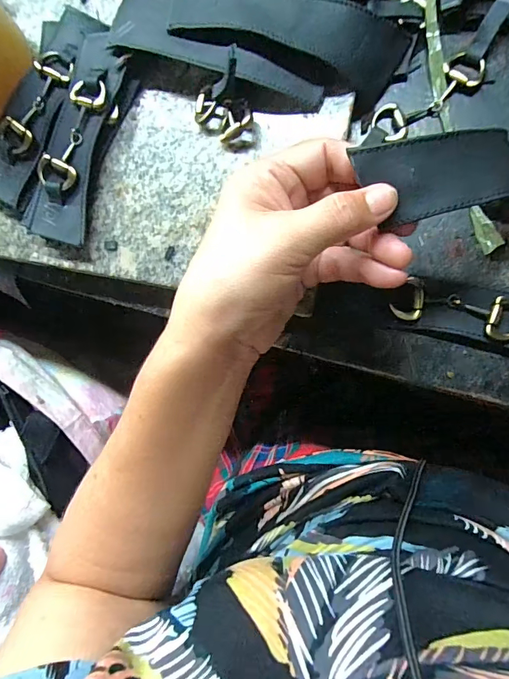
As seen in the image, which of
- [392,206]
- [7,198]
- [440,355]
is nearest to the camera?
[392,206]

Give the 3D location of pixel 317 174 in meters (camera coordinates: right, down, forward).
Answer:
(0.031, -0.080, 0.196)

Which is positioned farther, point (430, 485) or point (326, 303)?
point (430, 485)

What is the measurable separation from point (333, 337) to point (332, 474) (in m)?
0.118

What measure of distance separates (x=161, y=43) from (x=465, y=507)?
0.360 meters

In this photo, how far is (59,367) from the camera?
419 millimetres

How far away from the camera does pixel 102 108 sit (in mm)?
261

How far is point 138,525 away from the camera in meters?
0.235

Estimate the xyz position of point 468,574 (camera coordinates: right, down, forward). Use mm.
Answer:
(127, 139, 239)

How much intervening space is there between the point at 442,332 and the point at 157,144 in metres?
0.218

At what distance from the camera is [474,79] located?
0.245 metres

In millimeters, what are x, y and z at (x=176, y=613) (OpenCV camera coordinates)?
(-40, 140, 206)

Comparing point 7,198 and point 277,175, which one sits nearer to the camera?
point 277,175

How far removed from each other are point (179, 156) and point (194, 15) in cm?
7.7

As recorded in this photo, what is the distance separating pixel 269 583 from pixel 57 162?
0.281 metres

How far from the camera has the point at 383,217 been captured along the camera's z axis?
0.184m

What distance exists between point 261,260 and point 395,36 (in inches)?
7.34

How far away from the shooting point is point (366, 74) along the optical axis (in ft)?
0.810

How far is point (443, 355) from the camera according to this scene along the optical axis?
0.798 ft

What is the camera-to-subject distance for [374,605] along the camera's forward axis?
20.8cm

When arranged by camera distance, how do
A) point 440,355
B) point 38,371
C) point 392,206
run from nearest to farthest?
point 392,206, point 440,355, point 38,371

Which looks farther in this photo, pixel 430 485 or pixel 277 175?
pixel 430 485

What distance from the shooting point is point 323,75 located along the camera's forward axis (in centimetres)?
24.0
